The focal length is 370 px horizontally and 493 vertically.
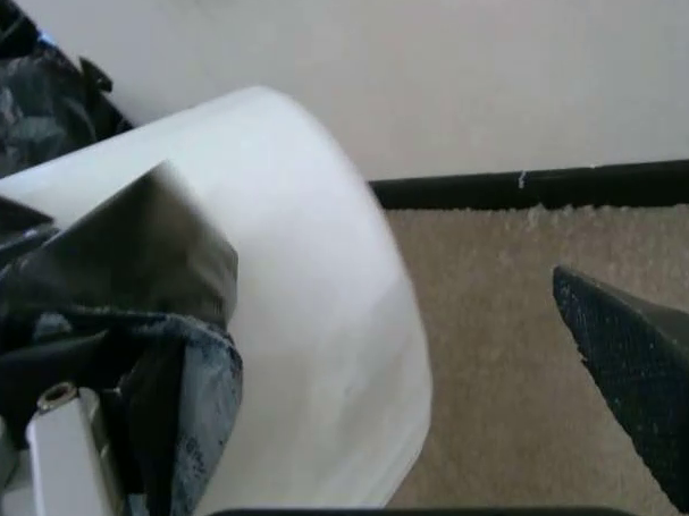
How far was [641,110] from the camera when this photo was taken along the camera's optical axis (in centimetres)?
36.3

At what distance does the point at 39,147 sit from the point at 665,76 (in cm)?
93.1

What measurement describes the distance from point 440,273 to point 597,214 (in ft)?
0.673

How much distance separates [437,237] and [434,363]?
0.155m

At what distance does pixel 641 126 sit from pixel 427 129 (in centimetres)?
23.2

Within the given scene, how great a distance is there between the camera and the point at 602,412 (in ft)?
1.235

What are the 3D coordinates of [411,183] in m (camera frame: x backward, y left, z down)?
(-0.590, -0.106, -0.090)

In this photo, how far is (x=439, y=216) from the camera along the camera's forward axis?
1.925 feet

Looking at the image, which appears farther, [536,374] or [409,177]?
[409,177]

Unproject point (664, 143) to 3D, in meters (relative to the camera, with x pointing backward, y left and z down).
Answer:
(-0.378, -0.333, -0.089)

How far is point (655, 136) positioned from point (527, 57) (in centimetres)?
14.9

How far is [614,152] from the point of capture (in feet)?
1.338

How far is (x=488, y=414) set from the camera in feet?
1.417

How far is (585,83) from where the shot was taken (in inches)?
14.41

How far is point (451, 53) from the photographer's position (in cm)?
40.3

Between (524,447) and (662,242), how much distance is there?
0.236 m

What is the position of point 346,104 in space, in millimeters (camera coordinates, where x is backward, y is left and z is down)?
(-525, -3, -164)

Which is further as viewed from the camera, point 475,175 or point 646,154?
point 475,175

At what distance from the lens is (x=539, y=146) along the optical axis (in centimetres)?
44.3

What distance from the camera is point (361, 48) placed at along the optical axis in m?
0.445

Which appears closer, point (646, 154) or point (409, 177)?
point (646, 154)
